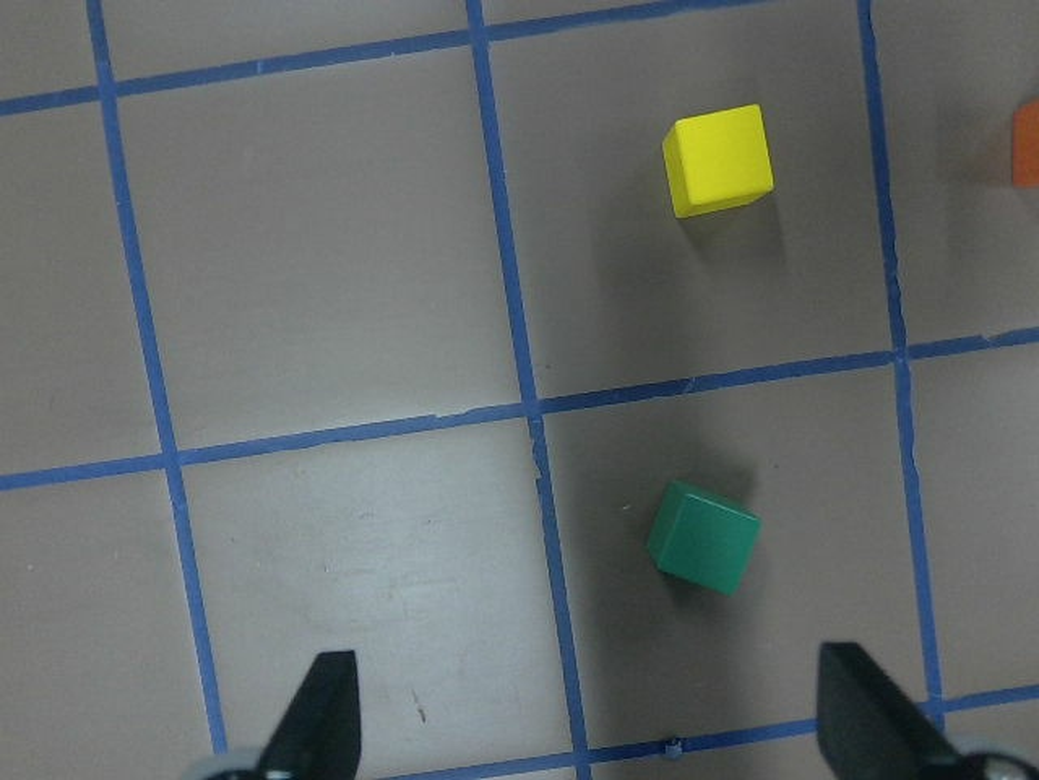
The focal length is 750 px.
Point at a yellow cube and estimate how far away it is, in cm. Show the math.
Position in the image: (716, 153)
Edge pixels: (668, 171), (766, 151)
Size in pixels = sqrt((766 - 668)**2 + (171 - 151)**2) = 100 px
Real size ~ 5.8 cm
Depth = focal length * real size / size in pixels = 750 * 5.8 / 100 = 43.5 cm
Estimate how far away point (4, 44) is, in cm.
47.5
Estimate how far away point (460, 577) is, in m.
0.50
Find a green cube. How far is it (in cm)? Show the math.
Position in the image: (702, 540)
Edge pixels: (654, 520), (749, 554)
Size in pixels = sqrt((749 - 654)**2 + (554 - 520)**2) = 101 px
Real size ~ 6.0 cm
Depth = focal length * real size / size in pixels = 750 * 6.0 / 101 = 44.6 cm
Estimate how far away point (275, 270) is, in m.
0.48
